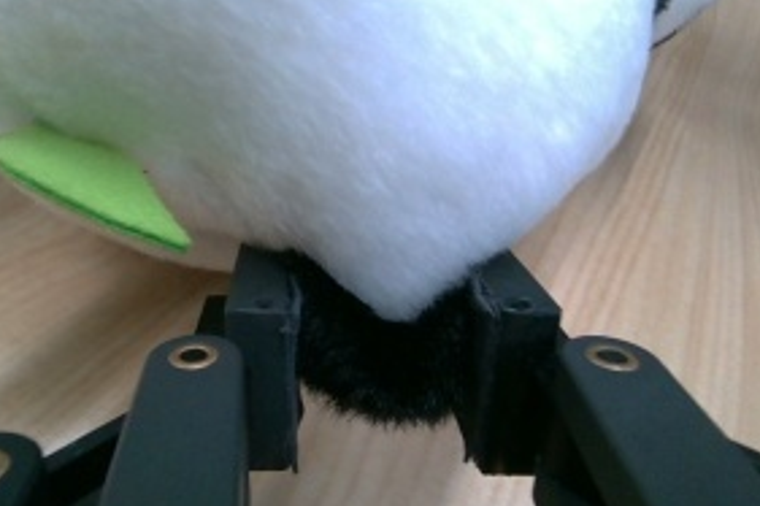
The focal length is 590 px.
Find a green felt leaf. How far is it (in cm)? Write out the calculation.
Position in the image: (77, 171)
Edges: (0, 140), (171, 214)
Apparent size = sqrt((171 - 0)^2 + (214 - 140)^2) = 186 px
True size ≈ 2.8 cm
Distance from the camera = focal length * true size / apparent size = 590 * 2.8 / 186 = 8.9 cm
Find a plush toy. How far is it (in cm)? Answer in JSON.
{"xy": [342, 101], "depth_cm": 7.5}
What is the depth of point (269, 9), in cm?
7.3
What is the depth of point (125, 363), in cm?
12.8
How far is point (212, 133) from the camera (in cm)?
8.7
